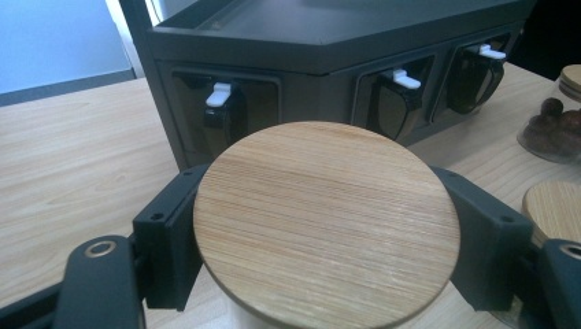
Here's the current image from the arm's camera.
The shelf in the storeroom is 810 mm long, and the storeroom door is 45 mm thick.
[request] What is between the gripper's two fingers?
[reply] A container with a round wooden lid is between the gripper's fingers.
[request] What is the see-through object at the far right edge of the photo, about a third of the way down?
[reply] A glass jar with dark contents
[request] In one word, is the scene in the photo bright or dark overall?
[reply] Bright
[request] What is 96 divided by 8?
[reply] 96 divided by 8 is 12.
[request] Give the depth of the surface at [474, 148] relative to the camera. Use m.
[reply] 0.348m
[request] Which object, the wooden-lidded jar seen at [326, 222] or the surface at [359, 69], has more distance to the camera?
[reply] the surface at [359, 69]
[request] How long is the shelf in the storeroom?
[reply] The shelf in the storeroom is 810 mm long.
